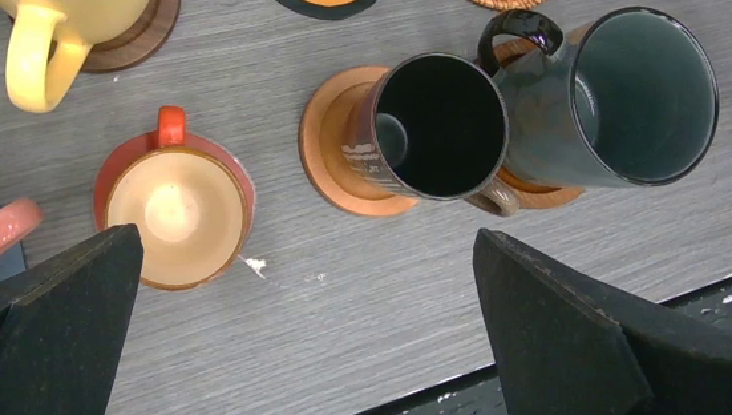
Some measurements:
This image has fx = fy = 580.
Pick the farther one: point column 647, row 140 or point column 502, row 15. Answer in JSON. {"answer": "point column 647, row 140"}
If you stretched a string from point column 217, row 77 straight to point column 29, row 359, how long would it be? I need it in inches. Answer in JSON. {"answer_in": 9.7}
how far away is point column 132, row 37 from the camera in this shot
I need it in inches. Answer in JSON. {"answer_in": 11.4}
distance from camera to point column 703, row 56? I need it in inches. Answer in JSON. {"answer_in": 11.9}
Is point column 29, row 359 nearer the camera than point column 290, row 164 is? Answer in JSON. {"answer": true}
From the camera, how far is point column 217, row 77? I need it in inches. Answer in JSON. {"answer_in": 12.3}
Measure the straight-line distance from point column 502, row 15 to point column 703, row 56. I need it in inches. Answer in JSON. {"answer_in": 4.2}
